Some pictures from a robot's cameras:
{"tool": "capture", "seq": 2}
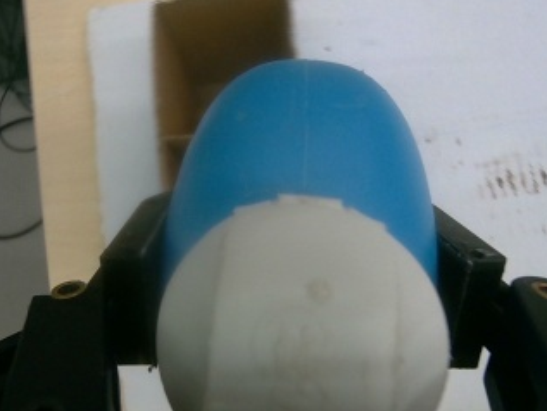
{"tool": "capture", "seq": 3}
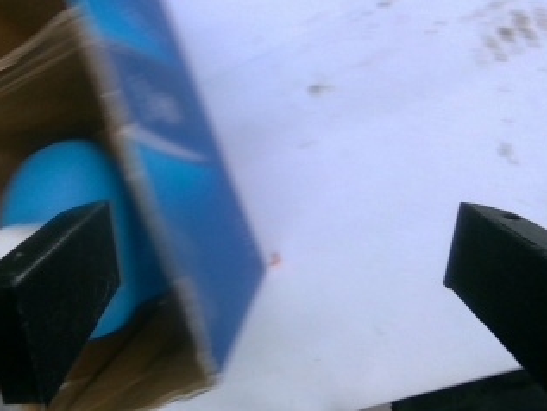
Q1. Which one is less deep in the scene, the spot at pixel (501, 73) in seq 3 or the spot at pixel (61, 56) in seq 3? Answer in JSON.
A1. {"answer": "spot at pixel (61, 56) in seq 3"}

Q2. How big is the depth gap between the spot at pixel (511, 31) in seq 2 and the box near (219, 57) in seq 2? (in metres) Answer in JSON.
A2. {"answer_m": 0.064}

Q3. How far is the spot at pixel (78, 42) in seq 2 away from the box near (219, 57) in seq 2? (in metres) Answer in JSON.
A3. {"answer_m": 0.212}

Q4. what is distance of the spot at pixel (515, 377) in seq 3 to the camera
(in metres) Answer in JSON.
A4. {"answer_m": 0.301}

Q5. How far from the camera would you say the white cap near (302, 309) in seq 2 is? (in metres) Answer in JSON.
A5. {"answer_m": 0.053}

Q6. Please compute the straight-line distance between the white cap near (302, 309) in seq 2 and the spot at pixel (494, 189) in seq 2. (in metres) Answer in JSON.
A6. {"answer_m": 0.429}

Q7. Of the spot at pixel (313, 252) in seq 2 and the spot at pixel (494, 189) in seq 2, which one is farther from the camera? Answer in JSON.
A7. {"answer": "spot at pixel (494, 189) in seq 2"}

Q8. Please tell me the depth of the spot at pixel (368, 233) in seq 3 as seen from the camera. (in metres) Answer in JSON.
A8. {"answer_m": 0.296}

